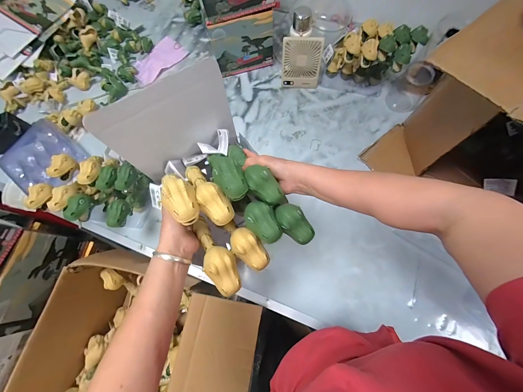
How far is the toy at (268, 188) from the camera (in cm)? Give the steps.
Edges: (250, 165), (276, 205)
Real size ~ 7.5 cm
Apparent size = sqrt((276 - 250)**2 + (205 - 165)**2) = 48 px
Focal length ~ 220 px
Distance = focal length * real size / apparent size = 220 * 7.5 / 48 = 34.4 cm
